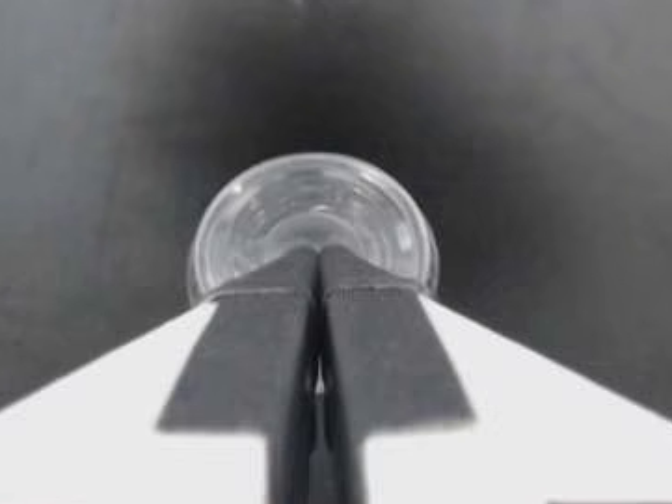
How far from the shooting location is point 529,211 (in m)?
0.26

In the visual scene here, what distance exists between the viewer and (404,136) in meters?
0.27

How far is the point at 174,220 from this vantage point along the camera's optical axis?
260 millimetres

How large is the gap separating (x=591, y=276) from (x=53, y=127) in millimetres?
126

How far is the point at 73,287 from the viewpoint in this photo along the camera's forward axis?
0.25 m

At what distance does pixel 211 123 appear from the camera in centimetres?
27.2

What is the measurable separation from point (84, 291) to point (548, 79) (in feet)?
0.38

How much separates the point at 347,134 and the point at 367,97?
0.038ft

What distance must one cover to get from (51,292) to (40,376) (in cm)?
1.9

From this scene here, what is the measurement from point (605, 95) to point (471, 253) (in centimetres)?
5.2

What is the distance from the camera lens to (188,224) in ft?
0.85

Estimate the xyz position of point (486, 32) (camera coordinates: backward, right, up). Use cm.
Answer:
(-28.2, 3.6, 5.2)

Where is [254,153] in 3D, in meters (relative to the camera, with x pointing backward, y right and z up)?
(-0.268, -0.018, 0.022)

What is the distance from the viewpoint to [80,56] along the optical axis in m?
0.28

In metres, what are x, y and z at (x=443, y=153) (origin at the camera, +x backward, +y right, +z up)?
(-0.265, 0.024, 0.022)

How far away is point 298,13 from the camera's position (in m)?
0.29

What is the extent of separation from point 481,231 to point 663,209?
4.0 cm

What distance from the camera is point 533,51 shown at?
0.914 feet
